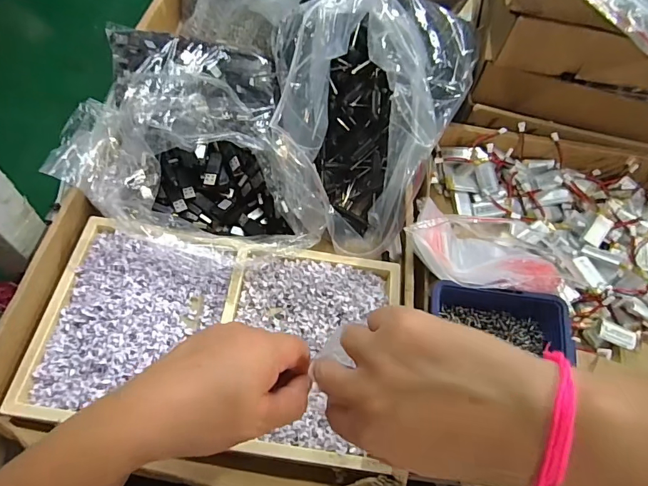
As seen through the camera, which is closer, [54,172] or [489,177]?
[54,172]

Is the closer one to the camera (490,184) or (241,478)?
(241,478)

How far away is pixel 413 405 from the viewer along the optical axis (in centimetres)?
19.1

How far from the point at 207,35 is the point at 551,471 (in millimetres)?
600

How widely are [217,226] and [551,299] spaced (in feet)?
1.117

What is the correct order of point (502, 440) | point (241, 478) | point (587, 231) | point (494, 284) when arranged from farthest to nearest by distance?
1. point (587, 231)
2. point (494, 284)
3. point (241, 478)
4. point (502, 440)

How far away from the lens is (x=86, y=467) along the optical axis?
182 millimetres

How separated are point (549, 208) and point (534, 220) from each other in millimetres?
39

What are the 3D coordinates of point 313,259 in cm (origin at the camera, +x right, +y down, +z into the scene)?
(-1.2, 1.7, 43.5)

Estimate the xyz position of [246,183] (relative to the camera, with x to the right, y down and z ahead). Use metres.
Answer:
(-0.087, -0.066, 0.471)

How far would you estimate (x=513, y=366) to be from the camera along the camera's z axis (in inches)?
7.18

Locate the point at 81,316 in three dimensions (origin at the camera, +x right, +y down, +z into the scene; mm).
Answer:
(-223, 68, 375)

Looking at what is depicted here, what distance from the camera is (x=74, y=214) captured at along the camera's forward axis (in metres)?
0.410

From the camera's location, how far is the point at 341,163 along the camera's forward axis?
500 millimetres

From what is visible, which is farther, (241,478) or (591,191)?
(591,191)

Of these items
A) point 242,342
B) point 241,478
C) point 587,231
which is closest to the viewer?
point 242,342

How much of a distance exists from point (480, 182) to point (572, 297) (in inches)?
6.21

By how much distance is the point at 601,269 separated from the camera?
438 mm

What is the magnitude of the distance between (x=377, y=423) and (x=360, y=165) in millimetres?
351

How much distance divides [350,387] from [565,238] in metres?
0.379

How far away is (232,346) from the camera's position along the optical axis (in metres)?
0.230

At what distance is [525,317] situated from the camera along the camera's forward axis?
0.410 meters

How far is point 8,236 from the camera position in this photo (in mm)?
348
